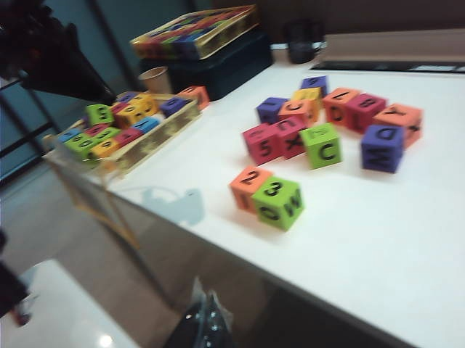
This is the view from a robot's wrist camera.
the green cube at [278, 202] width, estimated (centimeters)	7
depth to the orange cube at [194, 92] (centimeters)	83
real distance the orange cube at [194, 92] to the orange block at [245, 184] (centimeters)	43
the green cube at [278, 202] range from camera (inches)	17
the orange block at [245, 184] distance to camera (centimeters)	49
